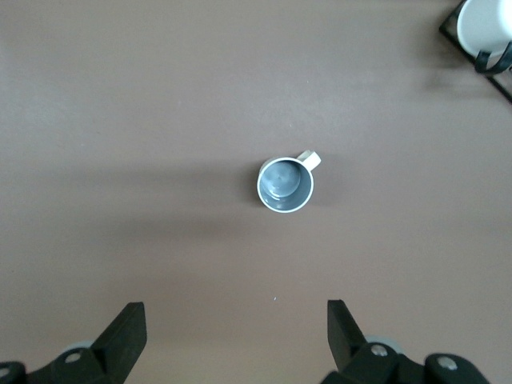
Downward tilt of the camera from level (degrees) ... 80
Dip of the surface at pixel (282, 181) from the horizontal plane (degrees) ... 4
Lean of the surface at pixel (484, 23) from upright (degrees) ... 3
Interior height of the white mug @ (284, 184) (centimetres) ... 6.7
